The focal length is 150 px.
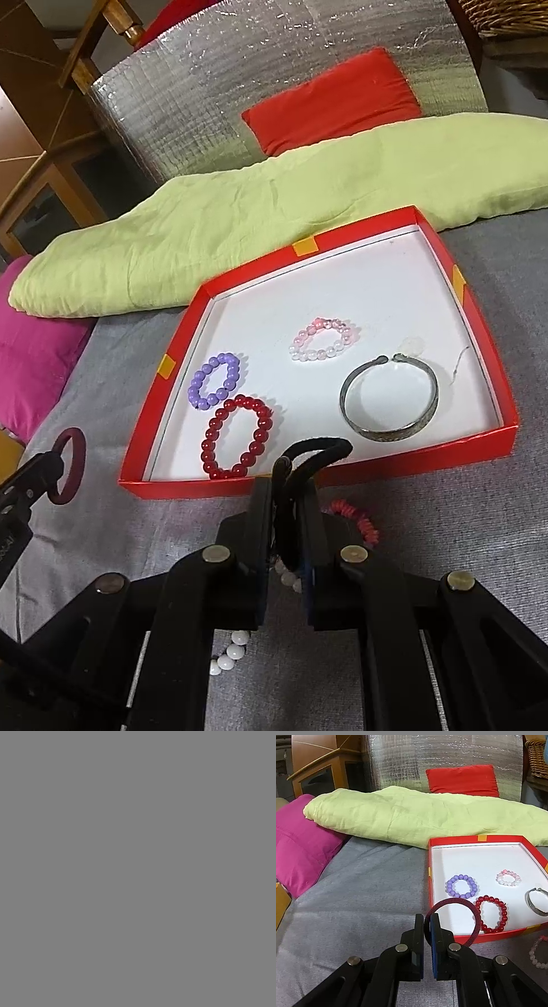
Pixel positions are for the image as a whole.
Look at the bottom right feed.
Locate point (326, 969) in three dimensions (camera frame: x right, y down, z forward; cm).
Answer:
(-13.0, 14.1, 16.2)

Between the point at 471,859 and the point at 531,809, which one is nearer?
the point at 471,859

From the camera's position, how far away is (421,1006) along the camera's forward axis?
119 mm

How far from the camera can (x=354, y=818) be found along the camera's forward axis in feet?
1.171

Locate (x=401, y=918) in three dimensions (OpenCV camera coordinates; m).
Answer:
(-0.017, 0.074, 0.228)

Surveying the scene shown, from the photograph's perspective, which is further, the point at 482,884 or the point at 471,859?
the point at 471,859

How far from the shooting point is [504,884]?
24.1 centimetres

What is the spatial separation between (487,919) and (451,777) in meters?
0.814

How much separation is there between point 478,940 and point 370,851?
341 mm

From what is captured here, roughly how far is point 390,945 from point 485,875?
0.212m

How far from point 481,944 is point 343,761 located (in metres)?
0.966

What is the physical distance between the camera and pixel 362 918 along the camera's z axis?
23.6 centimetres

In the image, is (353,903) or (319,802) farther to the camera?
(319,802)

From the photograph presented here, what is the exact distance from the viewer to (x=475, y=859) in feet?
1.033

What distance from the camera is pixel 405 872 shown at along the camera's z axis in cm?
32.3

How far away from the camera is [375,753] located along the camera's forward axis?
719 mm

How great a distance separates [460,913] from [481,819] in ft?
0.930

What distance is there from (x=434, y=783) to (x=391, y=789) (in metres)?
0.309

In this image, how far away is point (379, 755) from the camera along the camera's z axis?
73.0cm

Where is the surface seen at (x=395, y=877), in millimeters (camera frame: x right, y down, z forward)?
(-34, 14, 311)

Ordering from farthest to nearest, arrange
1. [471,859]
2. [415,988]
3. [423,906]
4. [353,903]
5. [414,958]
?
1. [471,859]
2. [353,903]
3. [423,906]
4. [415,988]
5. [414,958]

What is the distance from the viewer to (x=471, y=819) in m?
0.369

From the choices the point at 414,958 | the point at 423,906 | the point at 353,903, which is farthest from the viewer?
the point at 353,903
